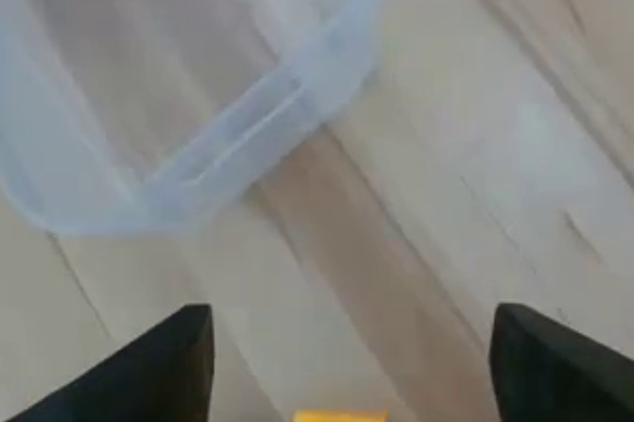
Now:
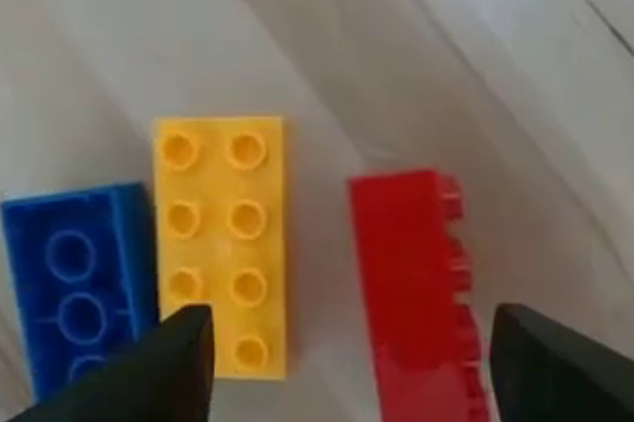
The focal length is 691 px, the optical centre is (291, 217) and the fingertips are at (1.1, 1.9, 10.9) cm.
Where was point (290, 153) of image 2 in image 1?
out of view
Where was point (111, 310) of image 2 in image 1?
out of view
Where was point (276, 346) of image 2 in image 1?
out of view
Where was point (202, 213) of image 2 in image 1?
out of view
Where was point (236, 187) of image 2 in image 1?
out of view
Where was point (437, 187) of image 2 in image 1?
out of view
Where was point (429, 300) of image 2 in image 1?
out of view
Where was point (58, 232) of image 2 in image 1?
out of view
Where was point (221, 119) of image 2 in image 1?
[341, 418]
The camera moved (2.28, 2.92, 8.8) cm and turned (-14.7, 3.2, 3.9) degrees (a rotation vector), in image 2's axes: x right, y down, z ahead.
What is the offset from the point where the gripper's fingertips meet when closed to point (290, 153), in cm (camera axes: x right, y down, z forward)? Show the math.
In image 1: out of view, so can't triangulate
Estimated depth ≈ 17.9 cm
Right of the camera = (x - centre x) × depth / focal length = (290 - 291) × 17.9 / 691 = 0.0 cm
Down from the camera = (y - centre y) × depth / focal length = (153 - 217) × 17.9 / 691 = -1.7 cm
Offset = (right, down, depth) - fingertips = (0.0, -1.7, 17.9) - (1.1, 1.9, 10.9) = (-1.1, -3.6, 7.0) cm
Between the fingers? no
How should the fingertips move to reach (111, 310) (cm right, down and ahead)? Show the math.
In image 1: out of view, so can't triangulate
Estimated depth ≈ 16.8 cm
Right of the camera = (x - centre x) × depth / focal length = (111 - 291) × 16.8 / 691 = -4.4 cm
Down from the camera = (y - centre y) × depth / focal length = (310 - 217) × 16.8 / 691 = 2.3 cm
Offset = (right, down, depth) - fingertips = (-4.4, 2.3, 16.8) - (1.1, 1.9, 10.9) = (-5.5, 0.4, 5.9) cm
Between the fingers? no
